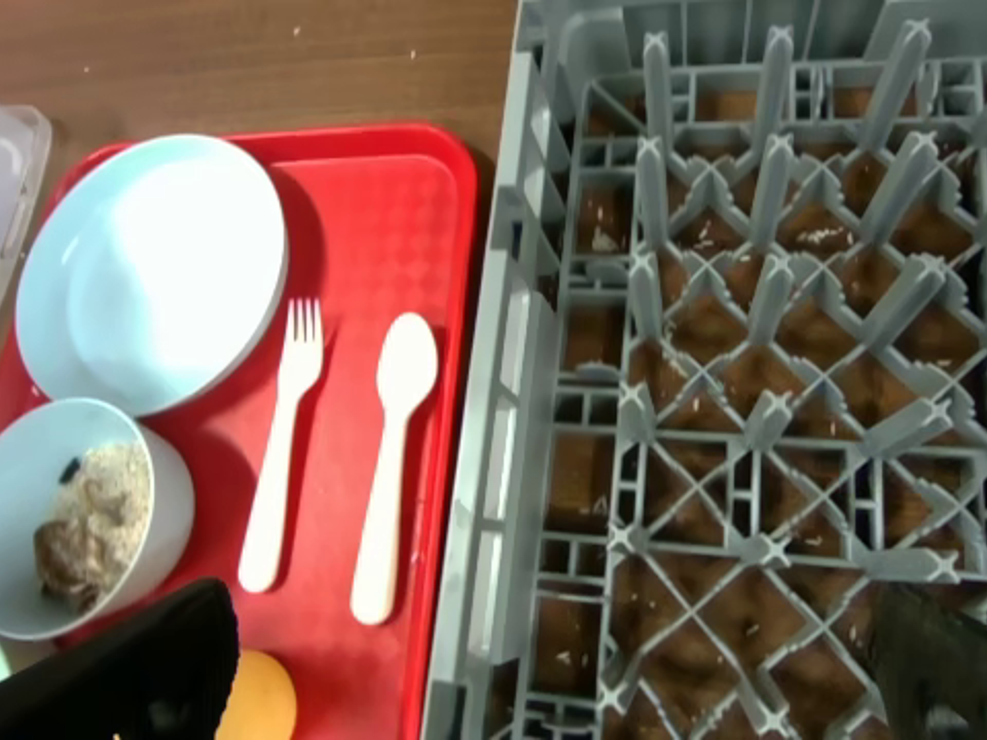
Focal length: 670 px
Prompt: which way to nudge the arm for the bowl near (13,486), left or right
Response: left

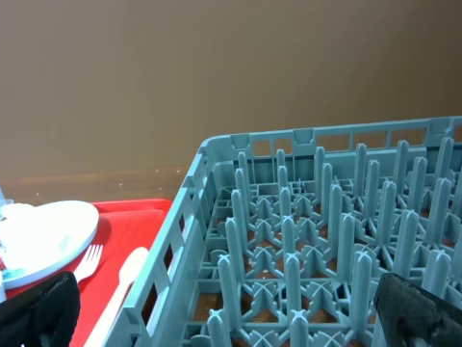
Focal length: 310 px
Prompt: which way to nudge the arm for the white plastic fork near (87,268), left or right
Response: left

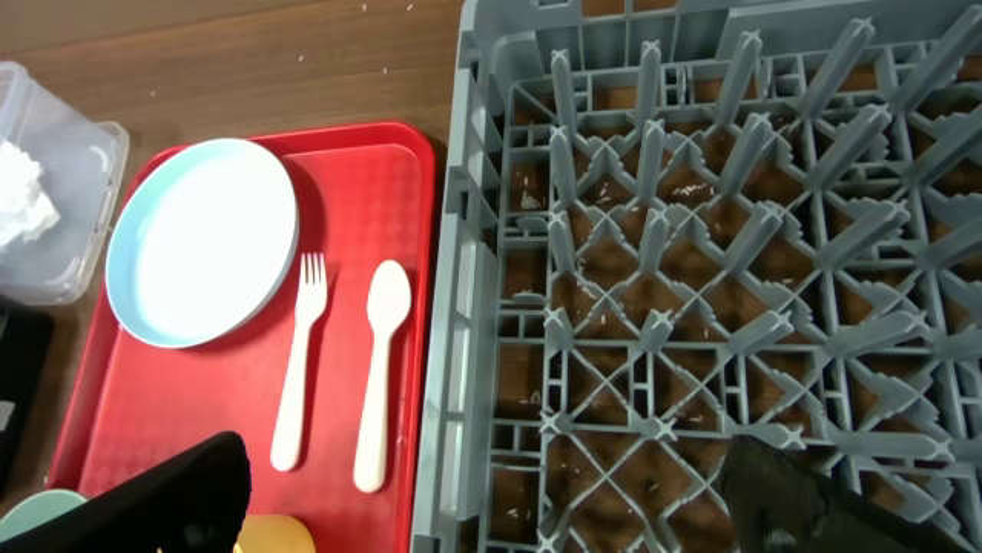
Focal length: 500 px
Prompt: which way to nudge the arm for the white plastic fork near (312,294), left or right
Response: left

